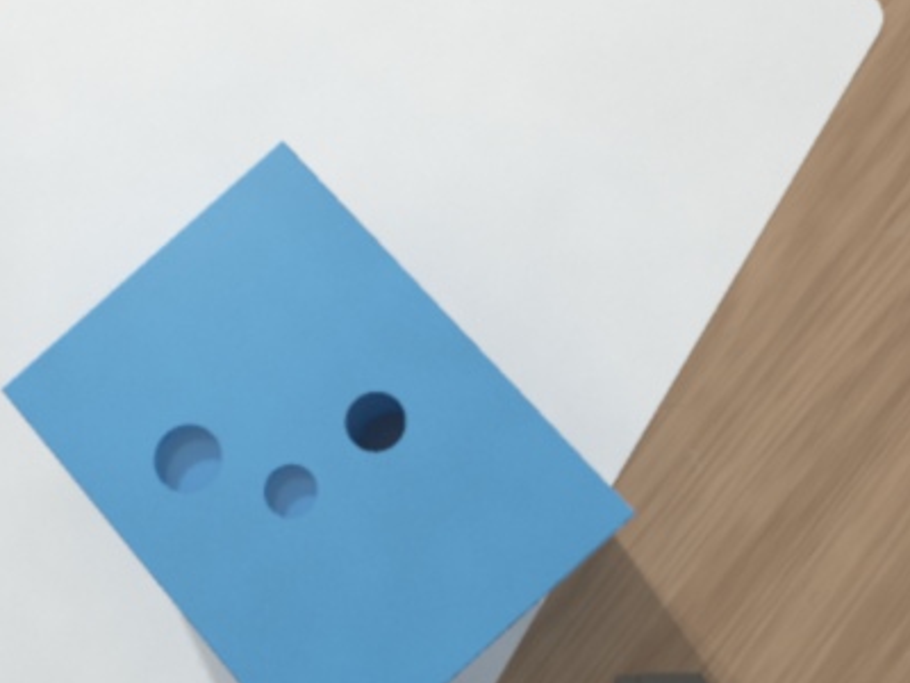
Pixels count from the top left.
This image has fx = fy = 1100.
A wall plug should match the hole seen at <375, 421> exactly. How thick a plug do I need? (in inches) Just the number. 0.5
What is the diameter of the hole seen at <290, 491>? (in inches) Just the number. 0.4
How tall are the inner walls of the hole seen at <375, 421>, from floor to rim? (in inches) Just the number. 0.9
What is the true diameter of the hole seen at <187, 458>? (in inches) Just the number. 0.5
